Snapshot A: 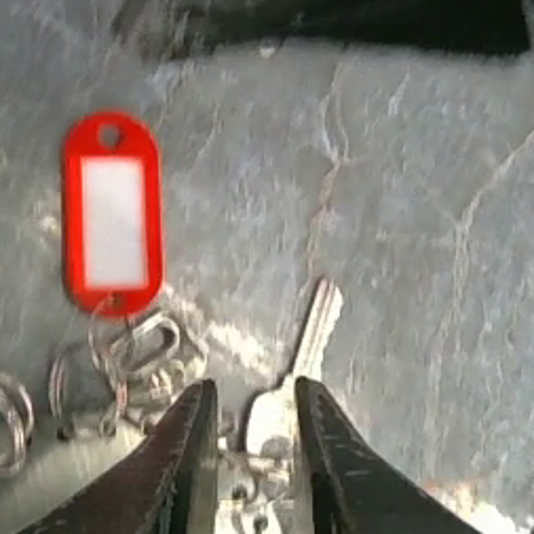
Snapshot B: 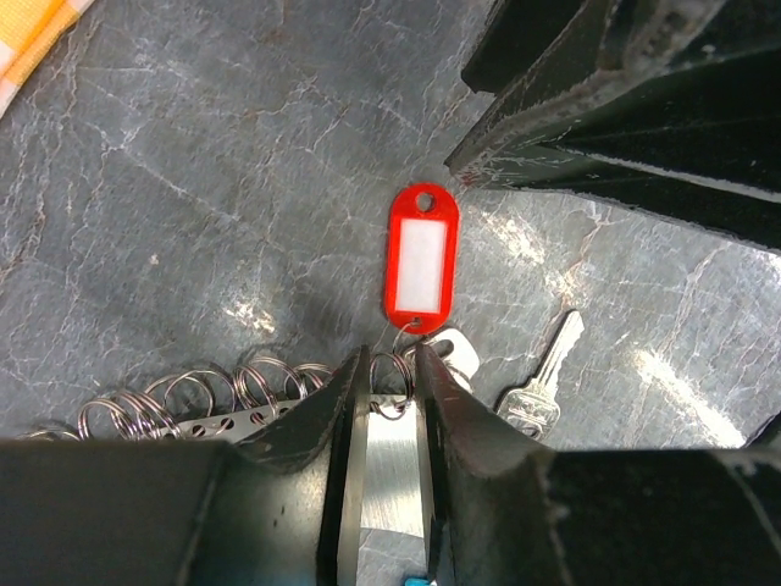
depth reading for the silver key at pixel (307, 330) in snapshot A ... 21.7cm
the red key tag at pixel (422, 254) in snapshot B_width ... 2.3cm
